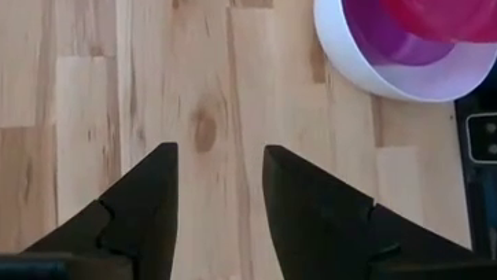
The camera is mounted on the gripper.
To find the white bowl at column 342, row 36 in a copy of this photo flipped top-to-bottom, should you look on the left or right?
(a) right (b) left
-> (a)
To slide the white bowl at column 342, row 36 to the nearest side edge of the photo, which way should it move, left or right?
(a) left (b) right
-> (b)
